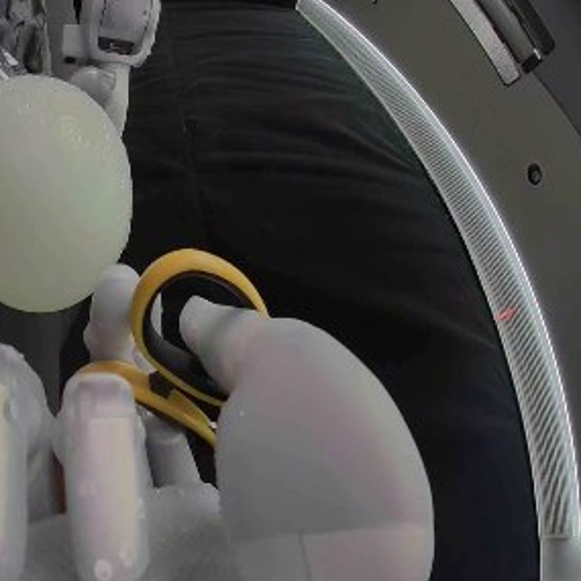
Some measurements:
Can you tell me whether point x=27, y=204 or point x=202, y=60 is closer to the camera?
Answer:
point x=27, y=204
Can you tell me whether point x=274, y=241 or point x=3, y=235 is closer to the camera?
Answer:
point x=3, y=235
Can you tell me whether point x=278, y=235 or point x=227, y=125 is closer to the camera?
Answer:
point x=278, y=235
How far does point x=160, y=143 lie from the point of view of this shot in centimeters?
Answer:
95.8 cm
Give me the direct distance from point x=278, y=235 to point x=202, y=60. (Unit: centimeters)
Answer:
107.9 cm
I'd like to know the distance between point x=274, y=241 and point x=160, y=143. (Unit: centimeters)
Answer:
55.0 cm
